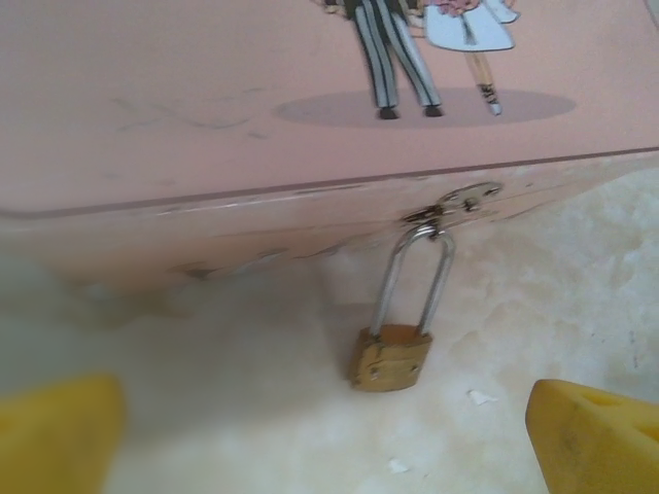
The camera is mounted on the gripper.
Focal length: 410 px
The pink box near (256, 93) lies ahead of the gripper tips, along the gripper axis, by 0.030 meters.
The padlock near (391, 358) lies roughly 0.068 meters from the fingertips.
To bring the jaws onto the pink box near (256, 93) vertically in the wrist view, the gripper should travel 0.063 meters up.
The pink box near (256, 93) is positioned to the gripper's left.
